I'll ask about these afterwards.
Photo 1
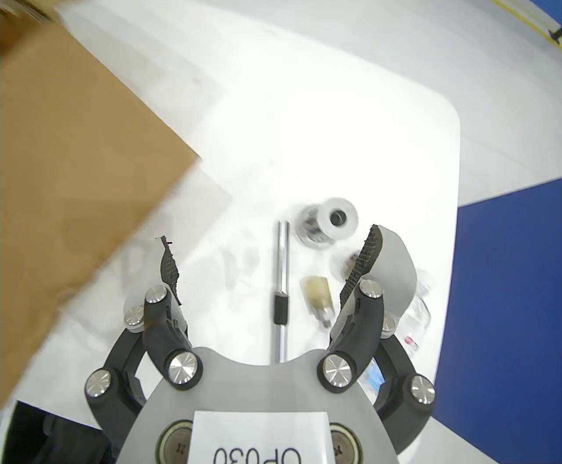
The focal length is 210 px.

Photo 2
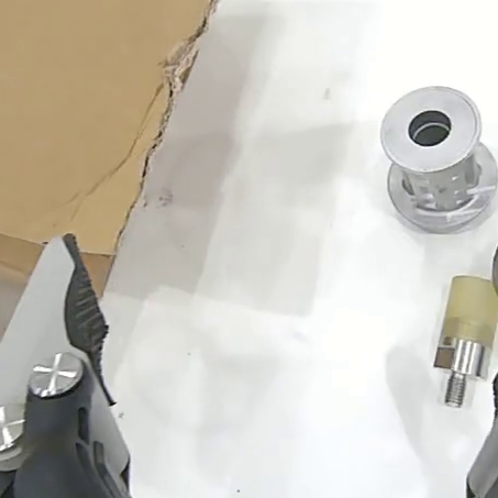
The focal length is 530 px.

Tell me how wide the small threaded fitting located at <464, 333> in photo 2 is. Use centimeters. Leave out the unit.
2.5
